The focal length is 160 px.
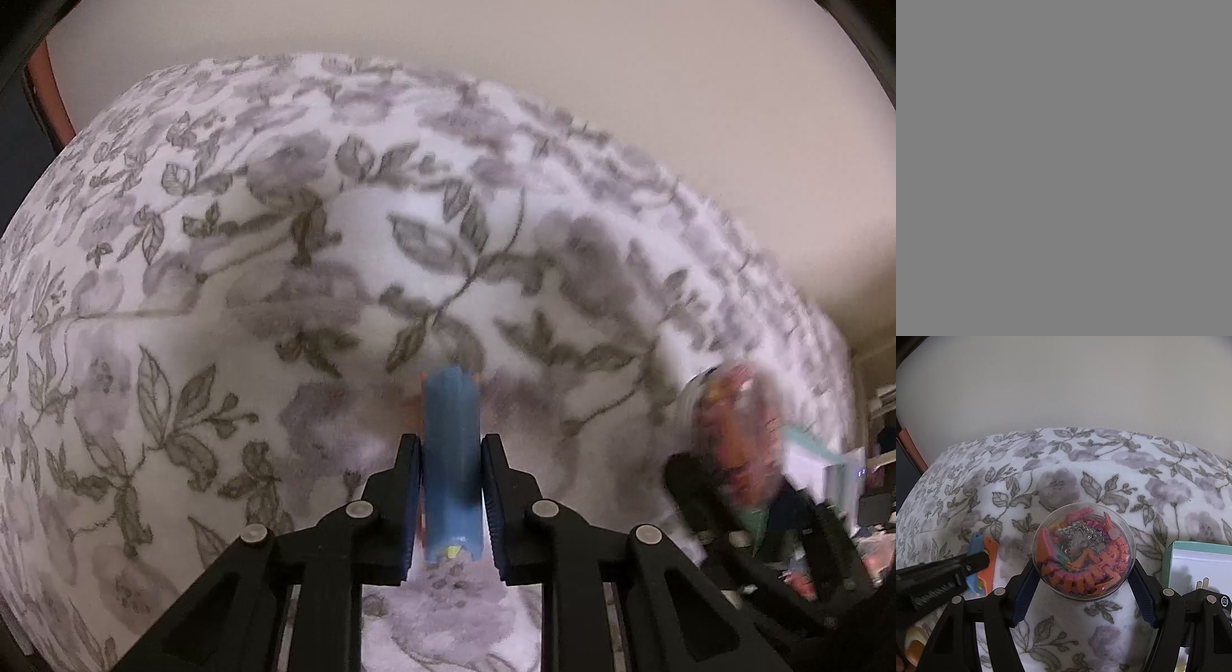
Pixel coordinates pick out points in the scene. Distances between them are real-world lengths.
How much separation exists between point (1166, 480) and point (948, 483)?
0.480m

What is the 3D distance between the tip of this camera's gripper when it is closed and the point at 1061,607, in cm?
5.6

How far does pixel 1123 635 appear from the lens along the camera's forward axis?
0.101 meters

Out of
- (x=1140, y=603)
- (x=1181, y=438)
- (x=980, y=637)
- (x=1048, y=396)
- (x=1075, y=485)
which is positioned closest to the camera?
(x=1140, y=603)

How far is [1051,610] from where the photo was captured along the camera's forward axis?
0.131 m

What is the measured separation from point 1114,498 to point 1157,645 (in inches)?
6.89

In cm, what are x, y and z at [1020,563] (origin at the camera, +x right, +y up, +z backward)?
(-5.2, -6.7, -17.0)

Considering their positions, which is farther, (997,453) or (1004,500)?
(997,453)

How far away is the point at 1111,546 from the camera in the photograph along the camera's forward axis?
0.098 meters

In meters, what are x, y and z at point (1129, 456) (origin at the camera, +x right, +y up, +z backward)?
(0.106, 0.079, -0.238)

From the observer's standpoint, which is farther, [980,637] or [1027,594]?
[980,637]

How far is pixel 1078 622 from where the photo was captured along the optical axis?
11.9 centimetres

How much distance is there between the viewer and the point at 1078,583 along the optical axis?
8.7 cm

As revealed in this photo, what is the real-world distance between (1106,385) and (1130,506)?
255 mm

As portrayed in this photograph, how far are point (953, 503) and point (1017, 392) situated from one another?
0.309 metres

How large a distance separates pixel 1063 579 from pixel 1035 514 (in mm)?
130

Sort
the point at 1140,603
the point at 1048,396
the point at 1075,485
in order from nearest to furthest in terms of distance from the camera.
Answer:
the point at 1140,603 < the point at 1075,485 < the point at 1048,396

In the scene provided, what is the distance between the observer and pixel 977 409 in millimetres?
409

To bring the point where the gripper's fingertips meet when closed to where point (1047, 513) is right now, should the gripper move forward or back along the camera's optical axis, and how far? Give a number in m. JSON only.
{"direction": "forward", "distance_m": 0.080}

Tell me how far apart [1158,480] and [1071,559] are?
0.178 m

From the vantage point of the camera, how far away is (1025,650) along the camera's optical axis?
10.7 centimetres

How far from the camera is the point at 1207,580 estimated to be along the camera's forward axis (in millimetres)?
86

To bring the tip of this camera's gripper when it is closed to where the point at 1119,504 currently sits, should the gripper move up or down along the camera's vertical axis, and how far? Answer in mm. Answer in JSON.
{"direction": "up", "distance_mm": 48}

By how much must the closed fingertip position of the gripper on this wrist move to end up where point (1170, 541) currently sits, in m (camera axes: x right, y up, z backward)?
(0.101, 0.008, -0.019)

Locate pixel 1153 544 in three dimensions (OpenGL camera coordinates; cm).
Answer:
(9.5, -4.3, -14.8)

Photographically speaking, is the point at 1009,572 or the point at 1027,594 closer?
the point at 1027,594

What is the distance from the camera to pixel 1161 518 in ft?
0.533
